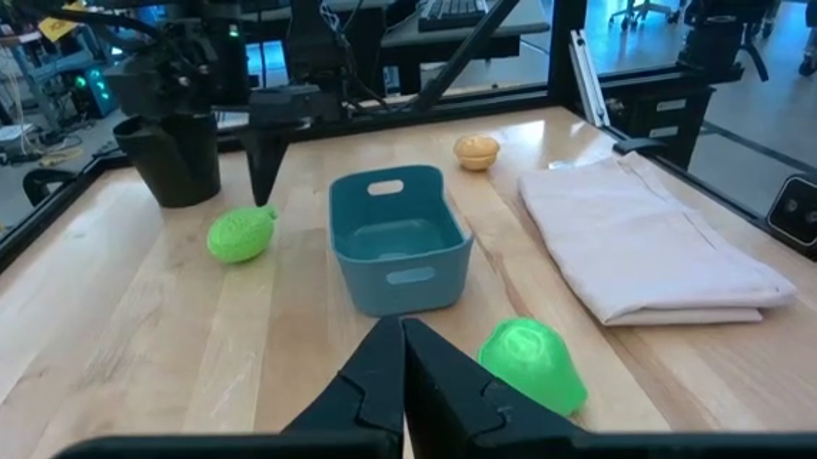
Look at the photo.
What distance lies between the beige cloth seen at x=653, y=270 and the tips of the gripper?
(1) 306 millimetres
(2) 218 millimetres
1
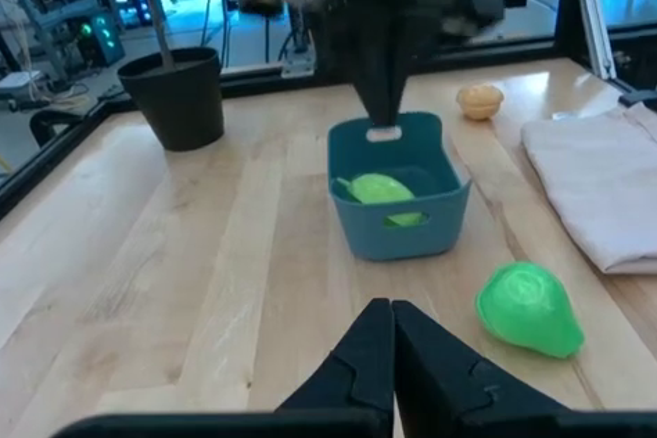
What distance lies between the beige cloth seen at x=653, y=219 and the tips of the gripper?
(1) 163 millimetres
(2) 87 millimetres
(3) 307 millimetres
3
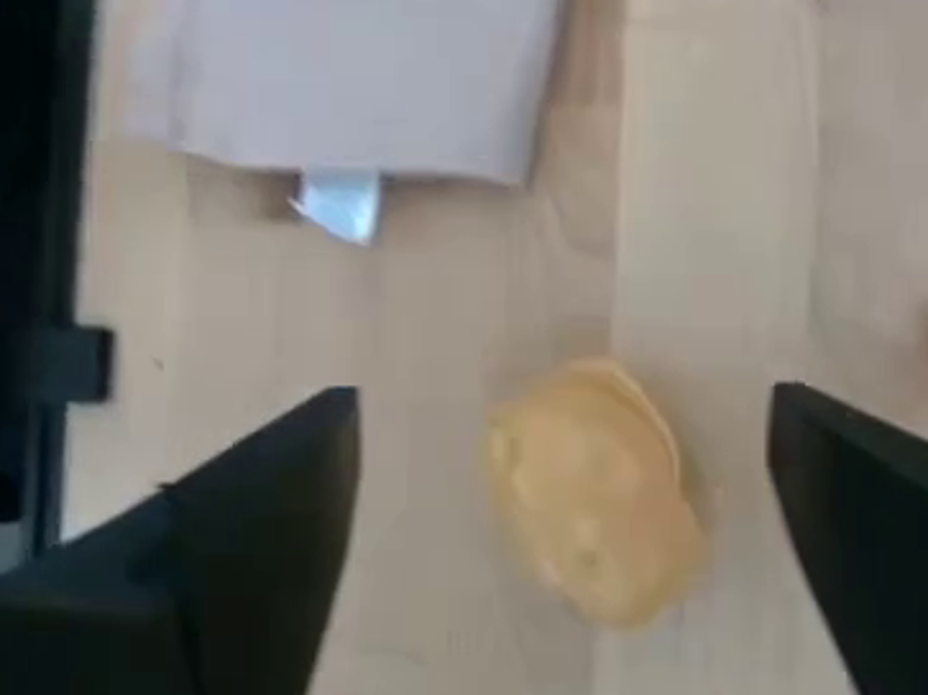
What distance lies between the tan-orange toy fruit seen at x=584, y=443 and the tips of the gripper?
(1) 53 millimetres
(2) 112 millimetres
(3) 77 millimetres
3
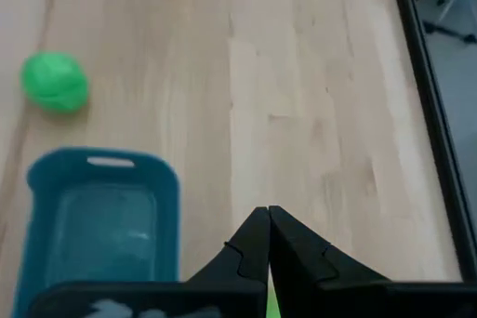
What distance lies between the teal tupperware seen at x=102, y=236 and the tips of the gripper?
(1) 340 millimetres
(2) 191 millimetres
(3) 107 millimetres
2
